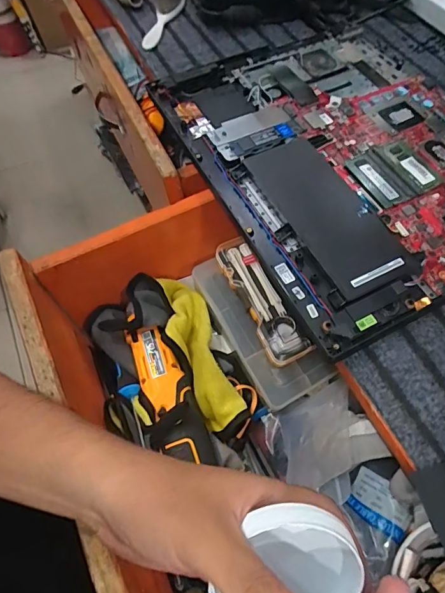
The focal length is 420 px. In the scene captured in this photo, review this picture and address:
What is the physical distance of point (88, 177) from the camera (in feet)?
6.126

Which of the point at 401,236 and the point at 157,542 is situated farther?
the point at 401,236

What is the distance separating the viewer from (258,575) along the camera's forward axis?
0.588 ft

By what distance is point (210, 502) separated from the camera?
0.692 ft

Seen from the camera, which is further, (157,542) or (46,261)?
(46,261)

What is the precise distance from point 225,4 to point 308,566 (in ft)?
2.126

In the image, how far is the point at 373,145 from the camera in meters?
0.421

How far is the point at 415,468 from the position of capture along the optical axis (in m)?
0.276

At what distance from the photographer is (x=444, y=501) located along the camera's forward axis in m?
0.263

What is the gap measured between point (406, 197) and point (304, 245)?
110 millimetres

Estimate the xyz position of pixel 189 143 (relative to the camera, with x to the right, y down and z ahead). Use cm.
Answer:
(-3.2, -16.3, 46.6)

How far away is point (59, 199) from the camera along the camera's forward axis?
1.909 meters

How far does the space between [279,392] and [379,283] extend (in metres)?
0.165

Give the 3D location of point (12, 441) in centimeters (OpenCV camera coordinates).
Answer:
(-11.4, 8.1, 24.9)

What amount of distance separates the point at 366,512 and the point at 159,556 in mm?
233

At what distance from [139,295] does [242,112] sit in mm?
235

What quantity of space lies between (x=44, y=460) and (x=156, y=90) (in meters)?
0.427

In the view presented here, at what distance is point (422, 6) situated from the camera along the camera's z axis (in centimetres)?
56.0

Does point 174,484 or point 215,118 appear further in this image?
point 215,118

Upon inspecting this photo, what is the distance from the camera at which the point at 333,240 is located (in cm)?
36.2

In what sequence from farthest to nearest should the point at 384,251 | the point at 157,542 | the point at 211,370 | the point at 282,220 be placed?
the point at 211,370 > the point at 282,220 > the point at 384,251 > the point at 157,542

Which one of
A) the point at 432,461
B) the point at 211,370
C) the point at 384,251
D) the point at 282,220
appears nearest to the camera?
the point at 432,461

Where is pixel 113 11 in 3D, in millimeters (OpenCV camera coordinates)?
(-154, -416, 658)
